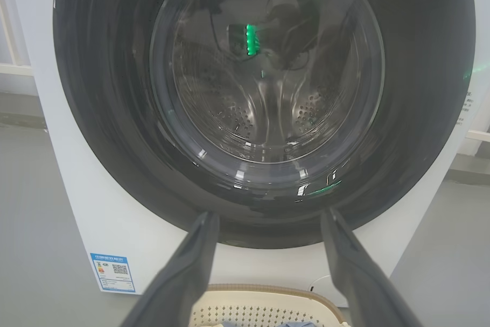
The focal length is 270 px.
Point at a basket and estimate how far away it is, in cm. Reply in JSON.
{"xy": [256, 304], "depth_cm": 48.4}
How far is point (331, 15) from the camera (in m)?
0.310
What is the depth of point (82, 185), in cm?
40.0
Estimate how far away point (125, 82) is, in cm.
31.6
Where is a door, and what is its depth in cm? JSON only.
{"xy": [94, 115], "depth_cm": 31.9}
